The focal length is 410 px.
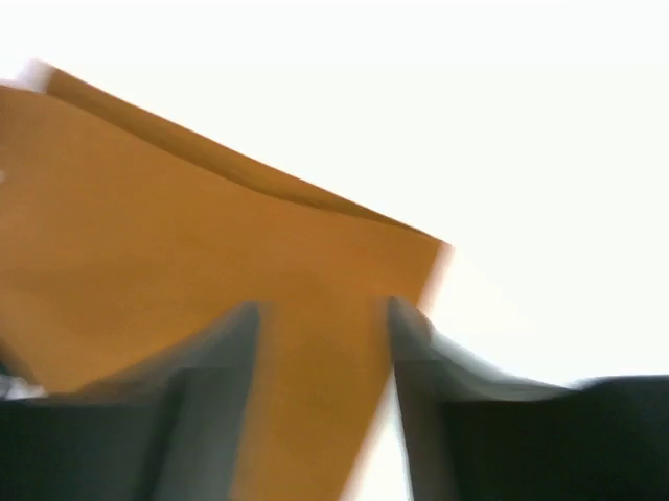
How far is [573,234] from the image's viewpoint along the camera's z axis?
0.27 m

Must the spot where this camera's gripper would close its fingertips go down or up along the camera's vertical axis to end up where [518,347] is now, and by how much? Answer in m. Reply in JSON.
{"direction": "down", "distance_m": 0.042}

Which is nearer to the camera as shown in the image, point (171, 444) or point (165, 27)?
point (171, 444)

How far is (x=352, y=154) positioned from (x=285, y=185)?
58 millimetres

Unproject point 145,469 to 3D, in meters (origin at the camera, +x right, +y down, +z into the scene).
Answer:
(-0.029, 0.032, 0.061)

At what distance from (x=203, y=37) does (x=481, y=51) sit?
0.26 meters

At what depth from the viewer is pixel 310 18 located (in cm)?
34.9

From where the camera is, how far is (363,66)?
328 millimetres

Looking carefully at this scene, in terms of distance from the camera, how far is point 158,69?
0.41m

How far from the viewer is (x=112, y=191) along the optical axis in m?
0.31

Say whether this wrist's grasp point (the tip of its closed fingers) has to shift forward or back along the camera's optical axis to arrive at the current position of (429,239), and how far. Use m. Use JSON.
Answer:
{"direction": "forward", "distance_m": 0.144}

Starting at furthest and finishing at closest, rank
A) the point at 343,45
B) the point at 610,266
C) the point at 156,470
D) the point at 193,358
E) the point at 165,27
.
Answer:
the point at 165,27 → the point at 343,45 → the point at 610,266 → the point at 193,358 → the point at 156,470

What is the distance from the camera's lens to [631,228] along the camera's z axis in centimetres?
25.5

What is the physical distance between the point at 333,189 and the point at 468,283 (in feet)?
0.41

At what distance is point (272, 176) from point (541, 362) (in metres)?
0.23

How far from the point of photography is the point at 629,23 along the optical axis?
10.44 inches

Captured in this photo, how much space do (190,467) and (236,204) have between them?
245 mm

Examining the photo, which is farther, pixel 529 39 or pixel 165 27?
pixel 165 27

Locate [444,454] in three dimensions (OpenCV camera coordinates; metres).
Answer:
(0.017, 0.031, 0.063)

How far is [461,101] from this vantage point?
0.30m

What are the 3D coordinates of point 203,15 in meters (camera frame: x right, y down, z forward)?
(-0.127, -0.227, 0.389)

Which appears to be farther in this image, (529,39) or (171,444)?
(529,39)

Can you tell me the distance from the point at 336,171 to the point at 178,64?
8.08 inches

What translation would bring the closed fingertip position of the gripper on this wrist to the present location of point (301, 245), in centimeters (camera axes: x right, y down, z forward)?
(-1.9, -2.5, 14.0)

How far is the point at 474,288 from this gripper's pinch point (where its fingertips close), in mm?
167

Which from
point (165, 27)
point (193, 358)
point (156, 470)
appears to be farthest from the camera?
point (165, 27)

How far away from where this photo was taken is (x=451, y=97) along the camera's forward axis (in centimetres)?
30.2
